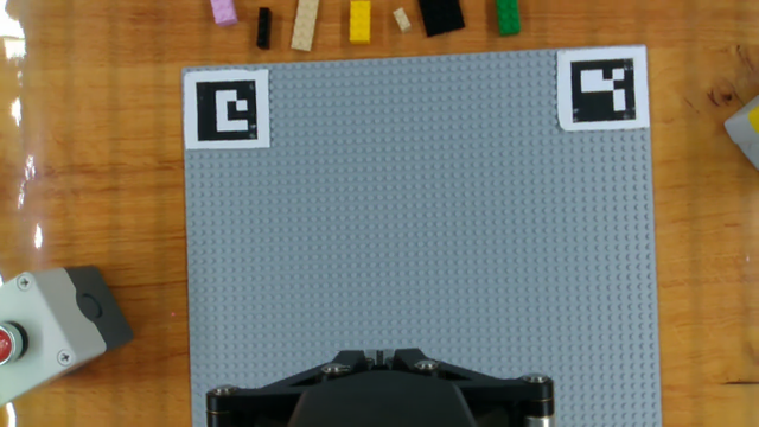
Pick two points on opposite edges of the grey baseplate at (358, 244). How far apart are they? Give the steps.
True size ≈ 38.1 cm
Endpoints: (187, 250), (653, 236)
Apparent size = √((653 − 187)² + (250 − 236)²) = 466 px
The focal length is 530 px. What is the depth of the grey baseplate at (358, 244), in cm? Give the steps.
Distance = focal length × true size / apparent size = 530 × 38.1 / 466 = 43.3 cm
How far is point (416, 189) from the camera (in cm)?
44.2
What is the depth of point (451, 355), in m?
0.439
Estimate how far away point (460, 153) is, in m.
0.441
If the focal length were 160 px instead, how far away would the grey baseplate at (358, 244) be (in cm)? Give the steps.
Distance = focal length × true size / apparent size = 160 × 38.1 / 466 = 13.1 cm
